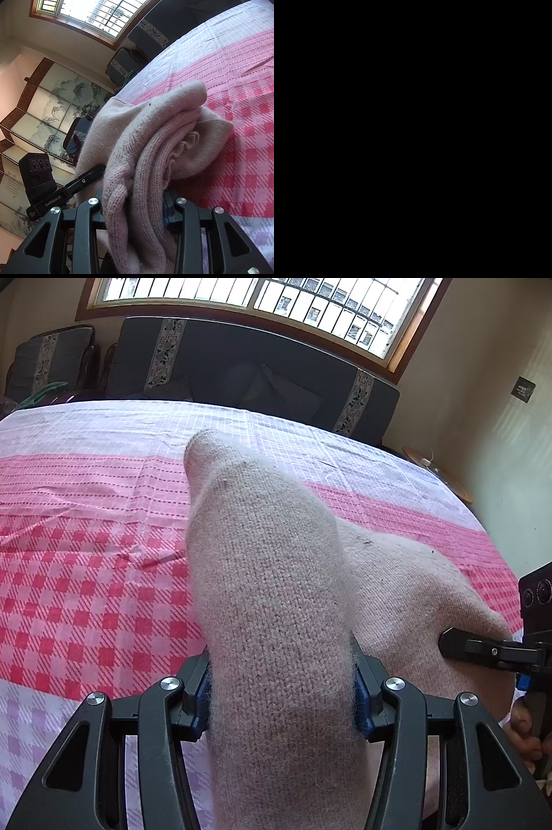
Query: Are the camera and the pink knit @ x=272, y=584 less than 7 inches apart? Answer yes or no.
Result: yes
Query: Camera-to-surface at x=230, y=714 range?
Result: The camera is 3.0 inches from the surface at x=230, y=714.
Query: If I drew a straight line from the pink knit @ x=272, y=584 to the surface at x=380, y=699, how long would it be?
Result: Straight line: 2.2 inches.
